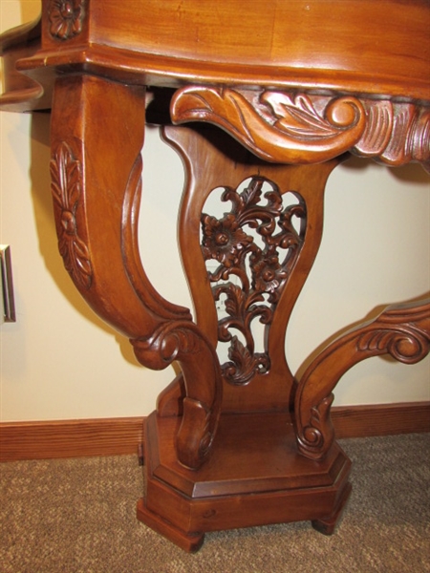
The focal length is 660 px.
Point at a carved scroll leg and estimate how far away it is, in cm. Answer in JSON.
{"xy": [114, 242], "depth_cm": 97.1}
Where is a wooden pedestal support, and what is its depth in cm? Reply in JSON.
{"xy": [239, 481], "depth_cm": 123.5}
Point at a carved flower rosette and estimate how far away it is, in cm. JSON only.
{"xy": [69, 215], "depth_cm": 94.8}
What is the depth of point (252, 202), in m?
1.375
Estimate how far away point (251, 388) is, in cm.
146.5
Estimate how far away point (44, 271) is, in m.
1.420
